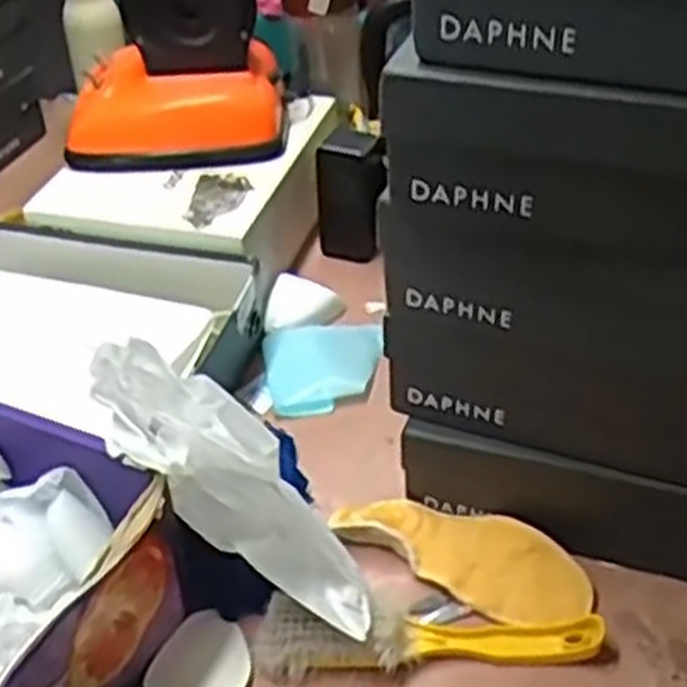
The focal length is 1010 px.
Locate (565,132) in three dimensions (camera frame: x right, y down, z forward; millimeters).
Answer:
(116, -111, 531)

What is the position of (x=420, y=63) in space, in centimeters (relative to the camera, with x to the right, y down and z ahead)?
(4.1, -15.1, 54.8)

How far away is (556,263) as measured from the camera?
599mm

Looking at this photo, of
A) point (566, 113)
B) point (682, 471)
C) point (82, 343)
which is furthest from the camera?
point (82, 343)

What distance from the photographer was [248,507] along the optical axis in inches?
27.28

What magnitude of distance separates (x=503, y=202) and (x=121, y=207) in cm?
47.7

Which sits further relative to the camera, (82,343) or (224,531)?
(82,343)

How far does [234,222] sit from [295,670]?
406mm

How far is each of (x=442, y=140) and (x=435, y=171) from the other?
0.86 inches

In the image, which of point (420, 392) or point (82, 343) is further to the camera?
point (82, 343)

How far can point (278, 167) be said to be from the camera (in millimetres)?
976

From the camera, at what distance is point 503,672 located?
68.1cm

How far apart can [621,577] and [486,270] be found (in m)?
0.263

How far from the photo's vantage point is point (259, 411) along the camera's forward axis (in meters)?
0.879

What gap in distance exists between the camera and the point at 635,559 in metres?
0.737

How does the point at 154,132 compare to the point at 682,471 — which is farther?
the point at 154,132

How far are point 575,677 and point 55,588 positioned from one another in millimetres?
350

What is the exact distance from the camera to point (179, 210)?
934 millimetres

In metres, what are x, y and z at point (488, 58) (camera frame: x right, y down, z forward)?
(0.076, -0.150, 0.535)

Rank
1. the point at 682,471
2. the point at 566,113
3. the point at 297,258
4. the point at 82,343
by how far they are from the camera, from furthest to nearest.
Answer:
1. the point at 297,258
2. the point at 82,343
3. the point at 682,471
4. the point at 566,113

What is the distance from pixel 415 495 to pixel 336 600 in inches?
5.07

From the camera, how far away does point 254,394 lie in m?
0.890

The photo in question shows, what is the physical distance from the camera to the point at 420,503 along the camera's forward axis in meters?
0.772
